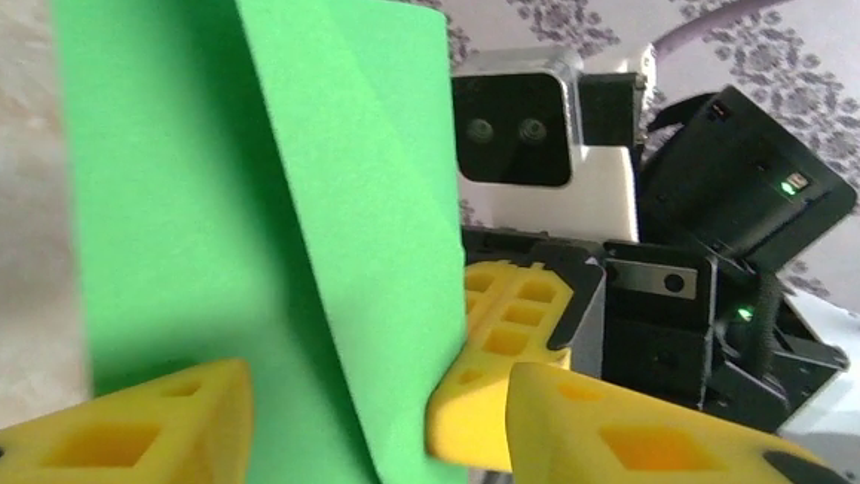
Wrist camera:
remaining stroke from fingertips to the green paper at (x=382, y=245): 2.8 centimetres
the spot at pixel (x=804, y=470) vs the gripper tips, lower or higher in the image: lower
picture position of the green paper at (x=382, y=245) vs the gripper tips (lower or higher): higher
